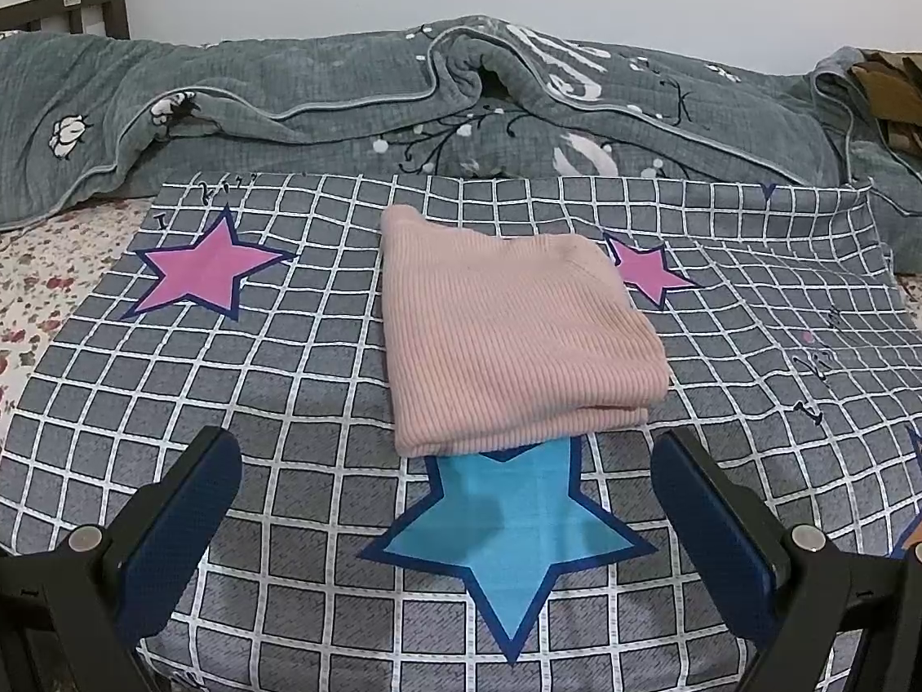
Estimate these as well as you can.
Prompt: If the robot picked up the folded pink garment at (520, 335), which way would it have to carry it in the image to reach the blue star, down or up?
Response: down

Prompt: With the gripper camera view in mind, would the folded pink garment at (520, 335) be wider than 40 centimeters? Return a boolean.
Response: False

